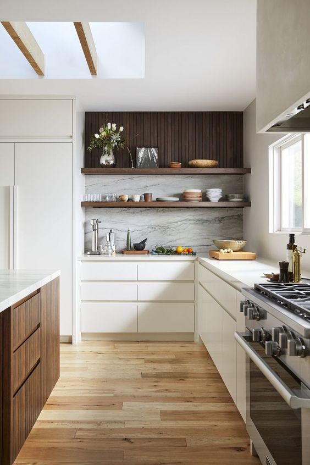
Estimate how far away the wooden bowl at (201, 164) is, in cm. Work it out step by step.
Edge pixels: (188, 163), (217, 163)
Real span ~ 32.5 cm
Span in pixels = 217 - 188 = 29 px
Focal length ~ 400 px
Distance = focal length * real span / span in pixels = 400 * 32.5 / 29 = 448.3 cm
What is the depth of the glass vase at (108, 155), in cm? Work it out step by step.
Edge pixels: (105, 146), (105, 167)
Real span ~ 22.5 cm
Span in pixels = 167 - 146 = 21 px
Distance = focal length * real span / span in pixels = 400 * 22.5 / 21 = 428.6 cm
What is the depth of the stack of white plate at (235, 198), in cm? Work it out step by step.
Edge pixels: (226, 197), (247, 197)
Real span ~ 23.0 cm
Span in pixels = 247 - 226 = 21 px
Distance = focal length * real span / span in pixels = 400 * 23.0 / 21 = 438.1 cm
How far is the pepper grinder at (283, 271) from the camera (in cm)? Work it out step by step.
Edge pixels: (284, 260), (283, 283)
Real span ~ 12.0 cm
Span in pixels = sqrt((284 - 283)**2 + (283 - 260)**2) = 23 px
Distance = focal length * real span / span in pixels = 400 * 12.0 / 23 = 208.7 cm
